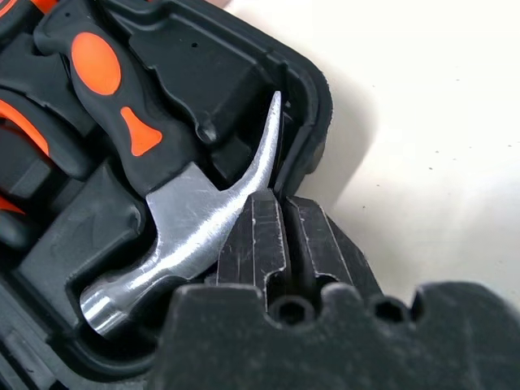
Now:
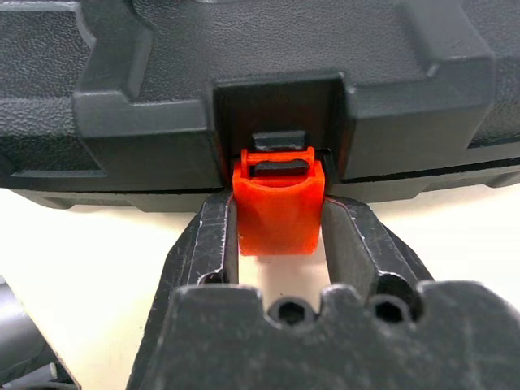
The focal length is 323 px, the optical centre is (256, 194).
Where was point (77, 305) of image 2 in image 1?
out of view
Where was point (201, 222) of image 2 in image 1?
on the gripper
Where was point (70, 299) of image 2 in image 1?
out of view
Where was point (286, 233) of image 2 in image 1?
out of view
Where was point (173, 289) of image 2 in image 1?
on the gripper
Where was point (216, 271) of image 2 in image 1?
on the gripper
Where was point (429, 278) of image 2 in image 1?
on the gripper
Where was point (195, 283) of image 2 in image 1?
on the gripper
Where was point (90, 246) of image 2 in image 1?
out of view
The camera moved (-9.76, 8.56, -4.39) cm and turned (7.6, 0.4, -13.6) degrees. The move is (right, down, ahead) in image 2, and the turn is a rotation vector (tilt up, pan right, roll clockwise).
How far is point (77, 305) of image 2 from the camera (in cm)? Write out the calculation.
Same point in image 1: out of view, so can't triangulate
Estimated depth ≈ 12.0 cm
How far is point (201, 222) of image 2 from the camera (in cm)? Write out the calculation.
Same point in image 1: it moves with the camera, so can't triangulate
Estimated depth ≈ 7.9 cm
